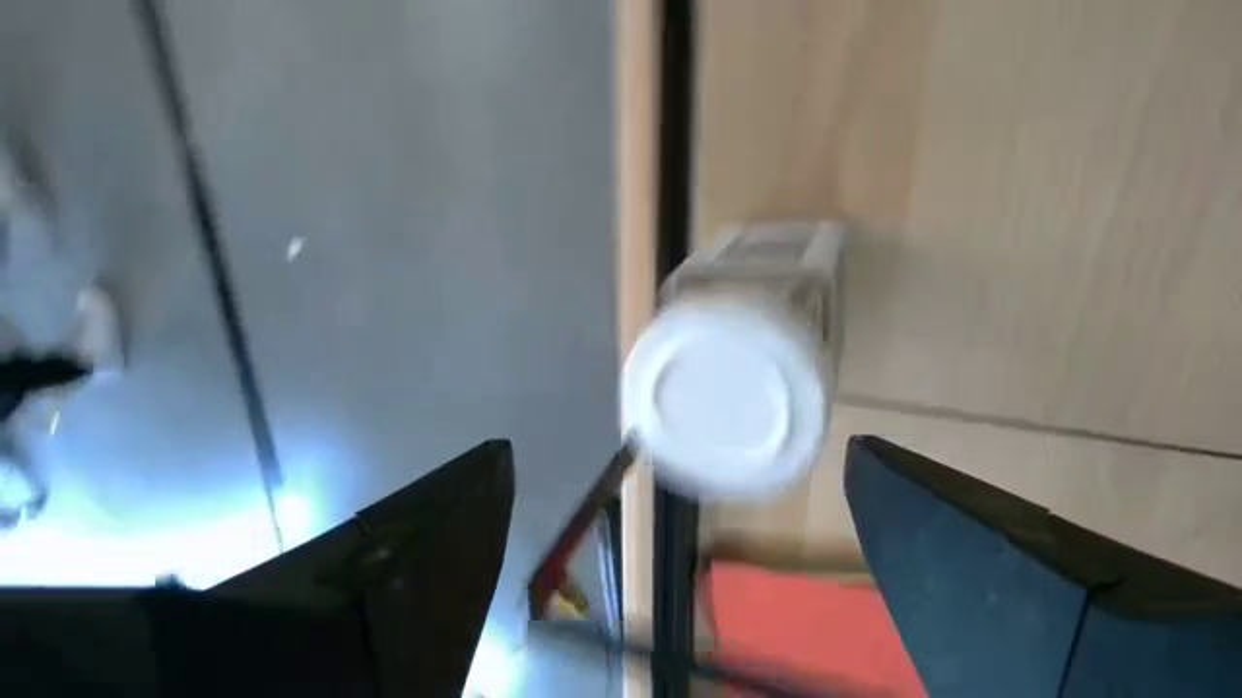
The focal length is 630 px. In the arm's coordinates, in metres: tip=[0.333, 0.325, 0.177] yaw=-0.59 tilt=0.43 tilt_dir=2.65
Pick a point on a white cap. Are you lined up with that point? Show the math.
White cap: pixel (726, 379)
Going straight down, the gripper lands at: (718, 414)
Offset right in the image ≈ 0.001 m
Offset up in the image ≈ 0.008 m
Image right, in the arm's axes = (cos(yaw), sin(yaw)) = (cos(-0.59), sin(-0.59)) = (0.831, -0.556)
Image up, in the arm's axes = (-sin(yaw), cos(yaw)) = (0.556, 0.831)
Move = offset right · image right + offset up · image up = 0.001 · (0.831, -0.556) + 0.008 · (0.556, 0.831) = (0.005, 0.006) m
Target = tip + move = (0.333, 0.325) + (0.005, 0.006) = (0.338, 0.331) m
Distance to move = √(0.005² + 0.006²) = 0.008 m
Lined up (within 0.02 m)? 0.008 < 0.02, so yes
